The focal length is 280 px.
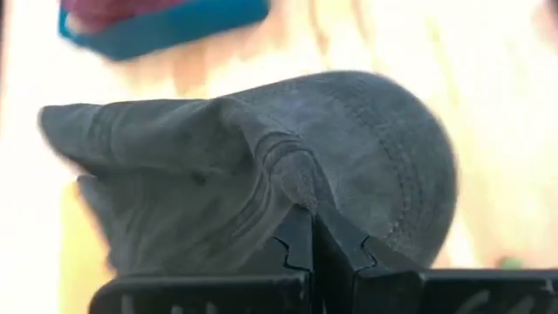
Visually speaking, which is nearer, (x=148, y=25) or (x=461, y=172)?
(x=461, y=172)

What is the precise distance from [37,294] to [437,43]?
545 millimetres

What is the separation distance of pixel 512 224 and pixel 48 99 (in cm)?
57.9

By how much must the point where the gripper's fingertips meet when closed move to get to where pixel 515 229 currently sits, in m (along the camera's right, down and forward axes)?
(0.200, 0.043, 0.141)

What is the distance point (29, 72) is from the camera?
1.371ft

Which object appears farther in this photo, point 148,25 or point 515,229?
point 148,25

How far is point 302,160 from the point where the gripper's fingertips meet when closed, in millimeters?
19

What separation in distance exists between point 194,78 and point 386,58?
229 millimetres

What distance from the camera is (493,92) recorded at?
0.913 feet

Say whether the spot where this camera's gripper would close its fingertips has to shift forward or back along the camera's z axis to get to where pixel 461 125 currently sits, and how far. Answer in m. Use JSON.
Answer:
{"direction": "forward", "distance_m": 0.168}

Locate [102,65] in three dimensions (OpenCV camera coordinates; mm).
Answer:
(-250, -132, 391)

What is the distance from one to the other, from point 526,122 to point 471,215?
0.341ft

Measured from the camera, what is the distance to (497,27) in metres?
0.290

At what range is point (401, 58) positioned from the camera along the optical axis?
305 millimetres

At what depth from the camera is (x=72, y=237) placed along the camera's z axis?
344mm

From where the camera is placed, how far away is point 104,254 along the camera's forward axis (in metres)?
0.331

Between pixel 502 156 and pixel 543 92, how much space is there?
0.075 meters

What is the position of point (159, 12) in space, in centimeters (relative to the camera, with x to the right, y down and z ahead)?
(-13.2, -15.9, 30.2)

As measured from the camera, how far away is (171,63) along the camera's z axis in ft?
1.207

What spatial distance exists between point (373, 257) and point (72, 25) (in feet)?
1.287

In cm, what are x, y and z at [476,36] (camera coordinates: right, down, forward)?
(20.4, -13.0, 29.3)

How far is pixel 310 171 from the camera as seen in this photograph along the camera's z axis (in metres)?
0.109

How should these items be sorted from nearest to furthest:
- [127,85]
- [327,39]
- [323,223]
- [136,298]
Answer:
[136,298] → [323,223] → [327,39] → [127,85]

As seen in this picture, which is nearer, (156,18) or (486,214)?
(486,214)

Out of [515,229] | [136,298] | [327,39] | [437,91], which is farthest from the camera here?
[327,39]

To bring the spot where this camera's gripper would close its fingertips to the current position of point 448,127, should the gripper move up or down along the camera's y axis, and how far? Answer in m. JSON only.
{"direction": "up", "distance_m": 0.051}

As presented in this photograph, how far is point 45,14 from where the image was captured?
43.7cm
